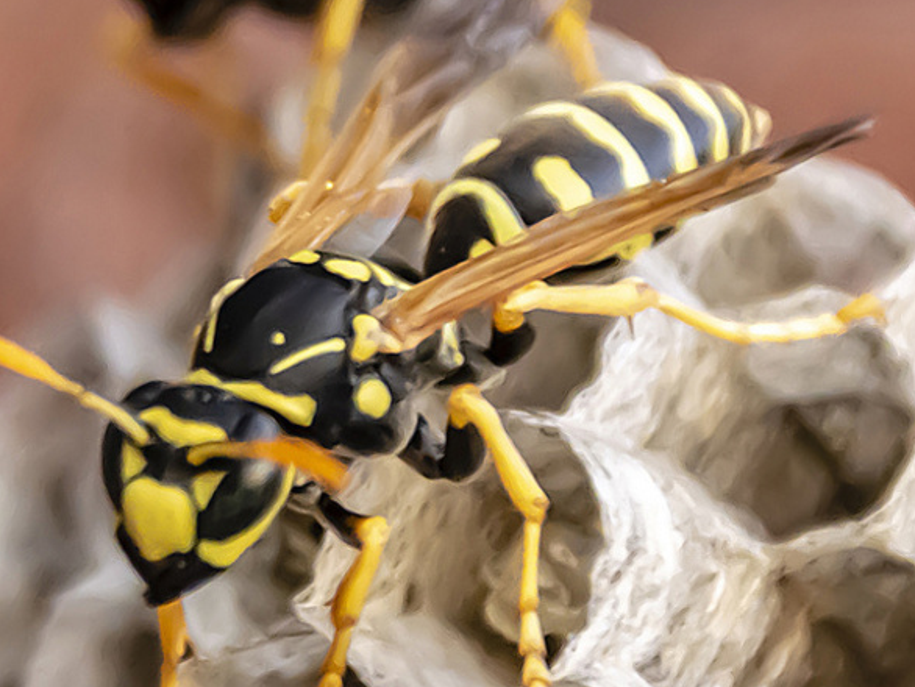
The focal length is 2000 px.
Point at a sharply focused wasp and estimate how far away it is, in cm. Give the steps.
Location: (403, 336)
Opposite edges: (122, 539), (731, 94)
Apparent span = sqrt((731 - 122)**2 + (539 - 94)**2) = 754 px
Physical span ~ 1.5 cm
Distance from the camera = focal length * physical span / apparent span = 2000 * 1.5 / 754 = 4.0 cm
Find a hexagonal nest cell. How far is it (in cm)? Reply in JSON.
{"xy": [875, 656], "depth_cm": 4.0}
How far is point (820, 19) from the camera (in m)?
0.05
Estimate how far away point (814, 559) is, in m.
0.04
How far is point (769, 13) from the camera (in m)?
0.05
